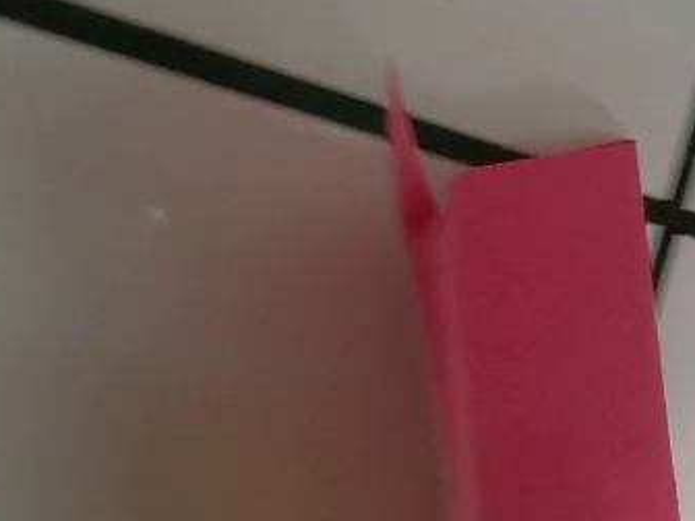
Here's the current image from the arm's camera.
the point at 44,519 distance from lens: 9.7 cm
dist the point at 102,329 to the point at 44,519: 2.3 cm
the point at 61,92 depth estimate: 9.1 cm
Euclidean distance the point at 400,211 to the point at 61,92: 4.0 cm
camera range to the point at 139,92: 9.3 cm
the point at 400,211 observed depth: 10.4 cm
